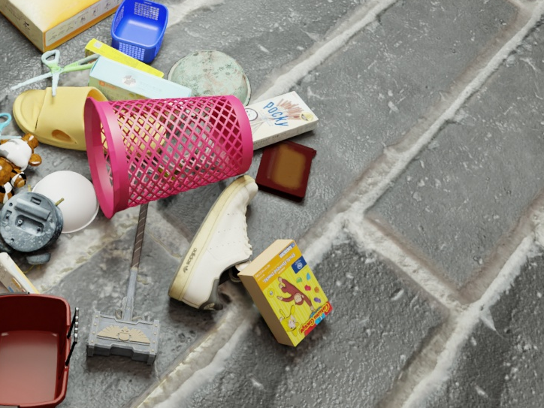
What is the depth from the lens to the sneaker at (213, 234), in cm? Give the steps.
Edges: (254, 178), (189, 306)
Actual span across the line of sight ≈ 22.0 cm
Span in the image = √((254 − 189)² + (306 − 178)²) = 144 px
Focal length ≈ 690 px
Depth = focal length × actual span / span in the image = 690 × 22.0 / 144 = 105.4 cm
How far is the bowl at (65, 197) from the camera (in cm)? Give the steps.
Edges: (47, 175), (85, 228)
Actual span across the line of sight ≈ 10.3 cm
Span in the image = √((85 − 47)² + (228 − 175)²) = 65 px
Depth = focal length × actual span / span in the image = 690 × 10.3 / 65 = 109.3 cm
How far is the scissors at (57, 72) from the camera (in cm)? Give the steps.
Edges: (10, 90), (99, 56)
Actual span across the line of sight ≈ 16.6 cm
Span in the image = √((99 − 10)² + (90 − 56)²) = 95 px
Depth = focal length × actual span / span in the image = 690 × 16.6 / 95 = 120.6 cm
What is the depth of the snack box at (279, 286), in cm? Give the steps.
Edges: (262, 252), (310, 332)
Actual span across the line of sight ≈ 13.9 cm
Span in the image = √((310 − 262)² + (332 − 252)²) = 93 px
Depth = focal length × actual span / span in the image = 690 × 13.9 / 93 = 103.1 cm
